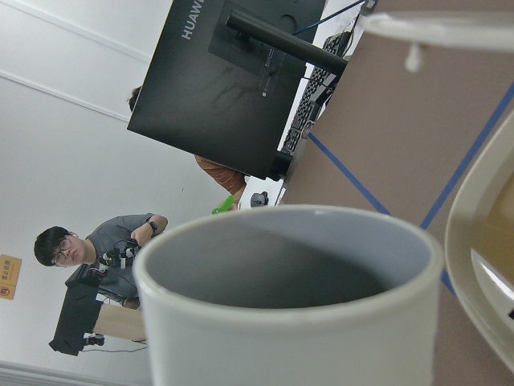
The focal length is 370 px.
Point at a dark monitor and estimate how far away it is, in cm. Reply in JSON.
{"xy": [218, 92], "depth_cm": 79.0}
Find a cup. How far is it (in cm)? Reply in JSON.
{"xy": [283, 295], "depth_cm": 14.2}
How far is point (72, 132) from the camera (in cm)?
252.5
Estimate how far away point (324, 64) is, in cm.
77.4
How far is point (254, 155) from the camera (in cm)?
82.9
